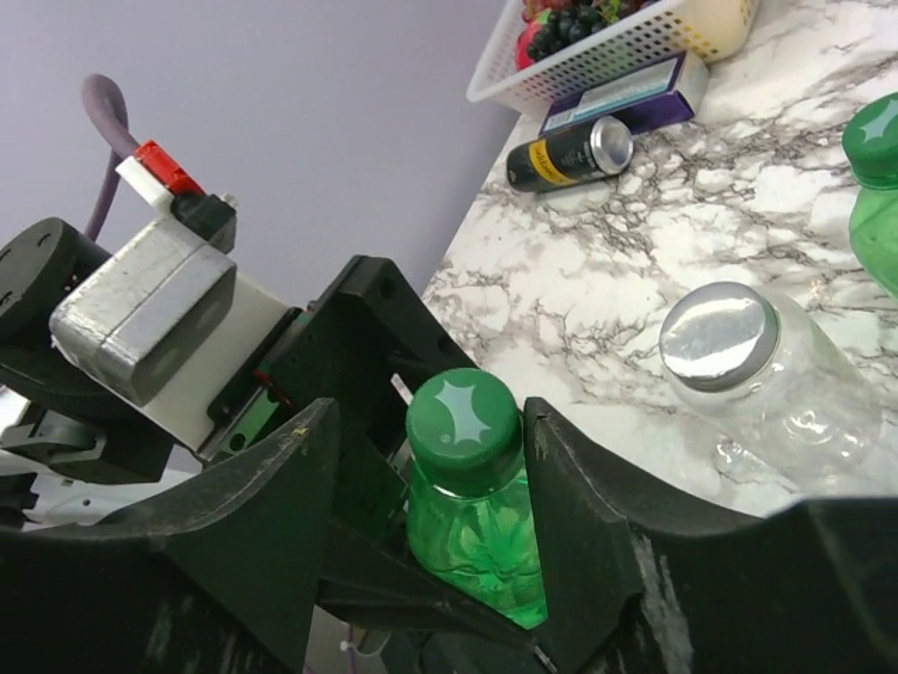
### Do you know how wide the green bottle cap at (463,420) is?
29mm

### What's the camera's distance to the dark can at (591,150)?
533mm

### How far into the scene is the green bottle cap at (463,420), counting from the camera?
139mm

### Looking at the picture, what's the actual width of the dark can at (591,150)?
56mm

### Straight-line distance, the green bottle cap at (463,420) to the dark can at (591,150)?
463mm

